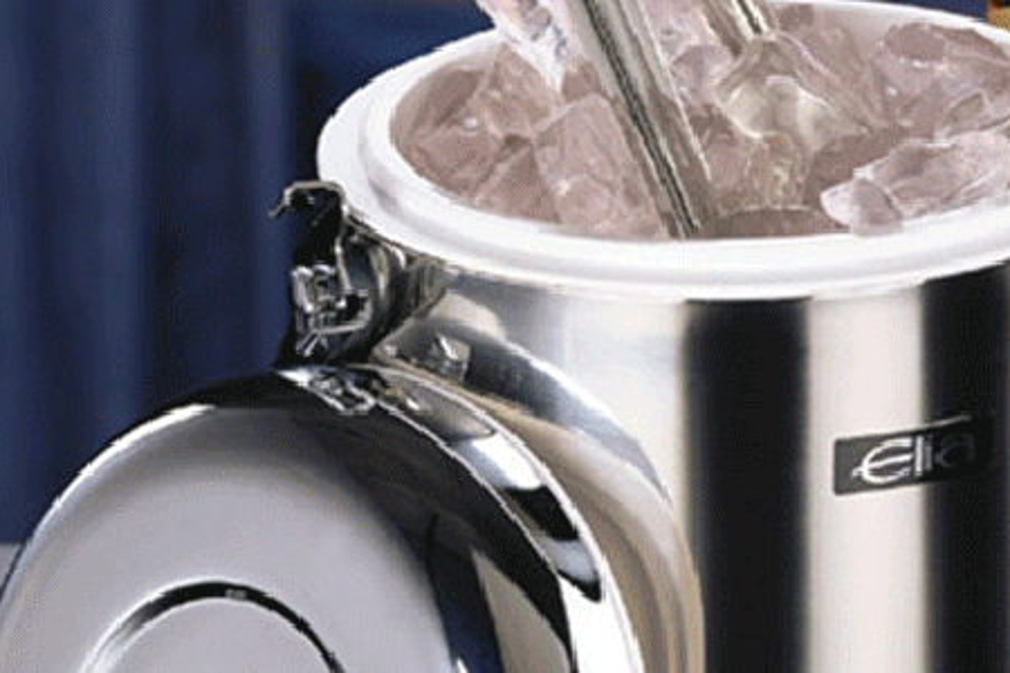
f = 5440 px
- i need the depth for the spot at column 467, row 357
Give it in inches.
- Roughly 34.5 in
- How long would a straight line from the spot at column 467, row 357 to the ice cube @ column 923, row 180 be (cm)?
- Roughly 8.1 cm
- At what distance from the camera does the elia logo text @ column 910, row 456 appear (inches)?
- Roughly 34.3 in
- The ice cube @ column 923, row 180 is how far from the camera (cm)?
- Roughly 89.5 cm
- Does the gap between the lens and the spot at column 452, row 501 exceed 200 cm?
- Nope
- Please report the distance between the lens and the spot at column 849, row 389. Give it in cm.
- Roughly 86.1 cm
